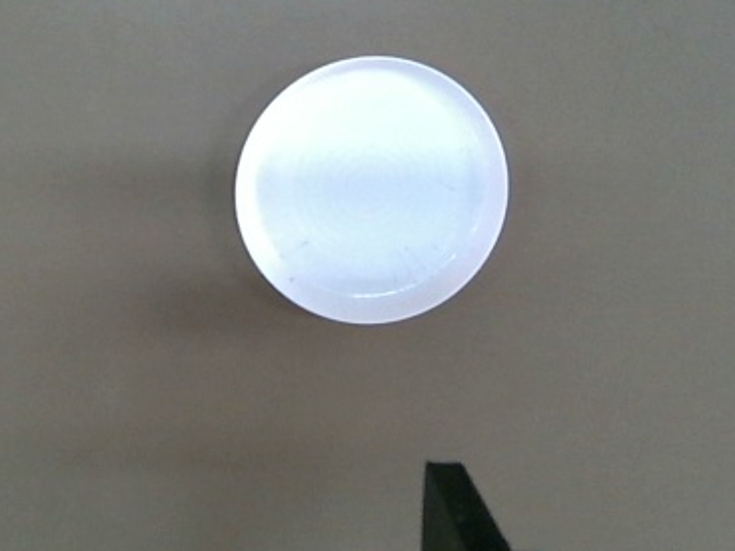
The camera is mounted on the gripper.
Depth-wise, along the approach, the white plate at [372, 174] lies in front of the fingers by 380 mm.
The lateral correction needed for the white plate is to the right.
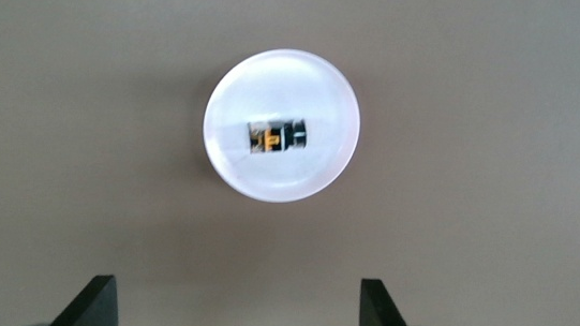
Depth-wise, along the approach, the white plate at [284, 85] lies in front of the fingers by 340 mm.
The lateral correction needed for the white plate is to the right.
